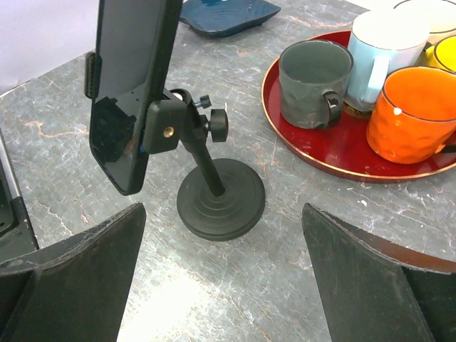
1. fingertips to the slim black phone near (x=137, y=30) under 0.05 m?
no
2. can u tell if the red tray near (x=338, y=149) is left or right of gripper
right
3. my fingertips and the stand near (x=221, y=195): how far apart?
19.2 cm
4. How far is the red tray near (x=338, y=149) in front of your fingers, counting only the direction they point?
18.2 cm
